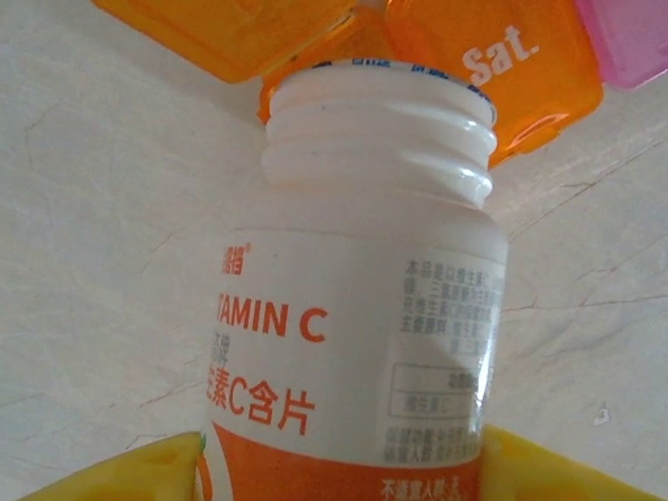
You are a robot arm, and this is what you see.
| point x=76, y=16 camera depth | 11 cm. |
| point x=49, y=388 camera depth | 17 cm. |
| point x=312, y=409 camera depth | 7 cm. |
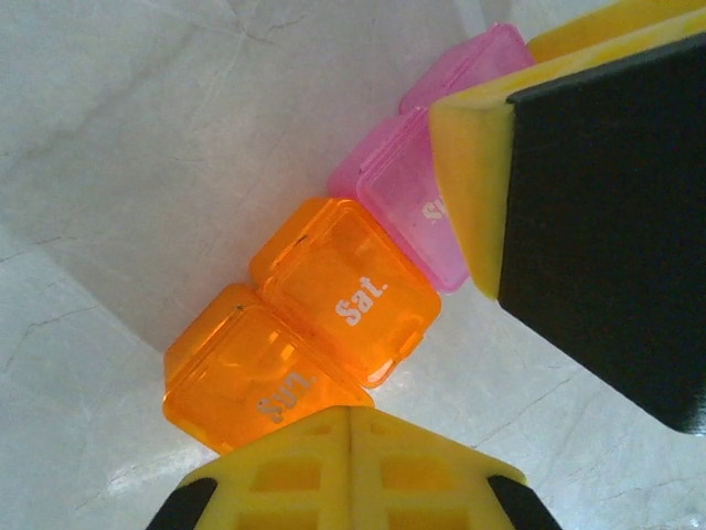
| point x=569, y=303 camera depth | 7 cm. |
| point x=514, y=452 camera depth | 16 cm. |
| point x=380, y=494 camera depth | 6 cm. |
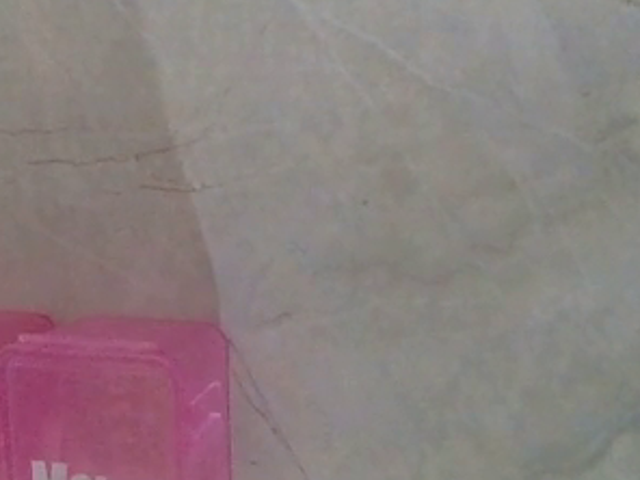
| point x=323, y=3 camera depth | 12 cm. |
| point x=299, y=377 camera depth | 13 cm. |
| point x=212, y=100 camera depth | 12 cm. |
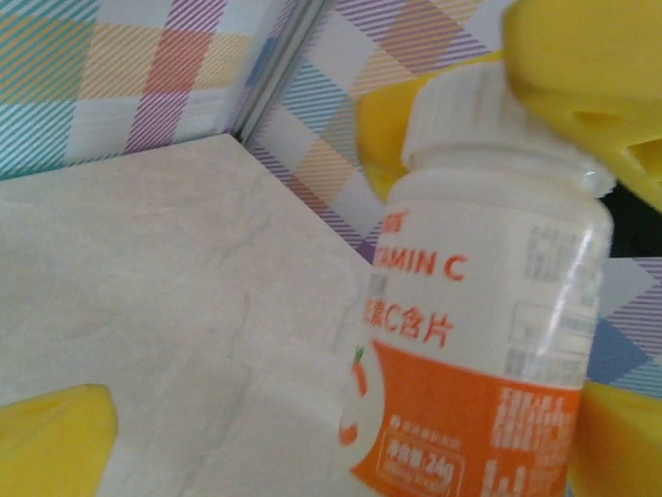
| point x=468, y=32 camera depth | 60 cm. |
| point x=359, y=421 camera depth | 8 cm. |
| point x=64, y=191 camera depth | 47 cm. |
